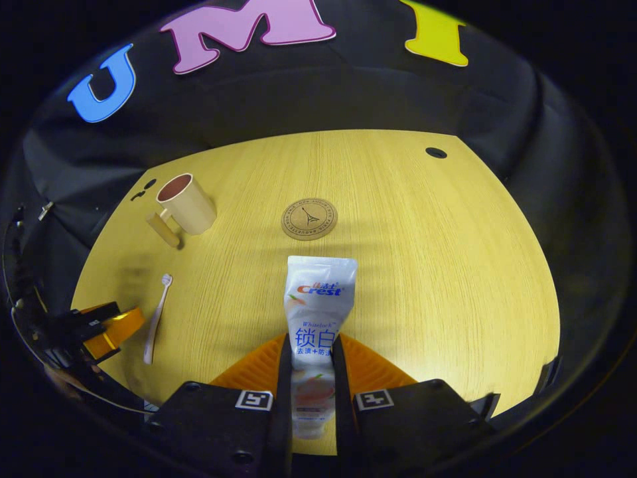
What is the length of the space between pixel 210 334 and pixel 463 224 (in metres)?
0.431

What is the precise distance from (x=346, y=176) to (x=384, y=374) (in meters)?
0.389

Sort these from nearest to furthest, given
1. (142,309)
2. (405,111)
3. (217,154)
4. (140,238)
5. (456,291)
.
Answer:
(456,291), (142,309), (140,238), (405,111), (217,154)

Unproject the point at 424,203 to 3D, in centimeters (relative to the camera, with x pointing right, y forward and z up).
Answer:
(18.3, 33.4, 7.0)

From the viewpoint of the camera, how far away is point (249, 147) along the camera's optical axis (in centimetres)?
55.8

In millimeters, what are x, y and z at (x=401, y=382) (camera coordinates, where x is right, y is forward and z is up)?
(39, 72, -74)

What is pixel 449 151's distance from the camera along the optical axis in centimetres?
43.1

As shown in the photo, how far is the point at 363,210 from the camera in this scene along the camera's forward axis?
342 millimetres

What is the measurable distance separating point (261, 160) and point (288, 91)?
0.219 m

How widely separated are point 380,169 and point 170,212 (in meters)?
0.408

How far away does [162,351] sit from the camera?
22.1 cm

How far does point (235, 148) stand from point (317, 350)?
653 mm

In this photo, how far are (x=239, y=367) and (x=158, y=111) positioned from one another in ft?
2.252

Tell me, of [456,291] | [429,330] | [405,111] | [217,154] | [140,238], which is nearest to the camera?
[429,330]

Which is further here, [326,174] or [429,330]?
[326,174]

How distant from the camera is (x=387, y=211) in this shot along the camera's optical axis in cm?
33.4

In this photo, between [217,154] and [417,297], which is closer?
[417,297]

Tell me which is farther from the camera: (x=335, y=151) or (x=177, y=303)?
(x=335, y=151)

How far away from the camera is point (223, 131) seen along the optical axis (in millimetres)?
511

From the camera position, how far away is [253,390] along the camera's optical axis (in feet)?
0.221

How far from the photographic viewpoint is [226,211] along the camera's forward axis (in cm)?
39.1

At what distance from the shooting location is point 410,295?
0.243 meters

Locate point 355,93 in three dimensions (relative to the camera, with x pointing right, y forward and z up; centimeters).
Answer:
(9.6, 40.1, 40.3)
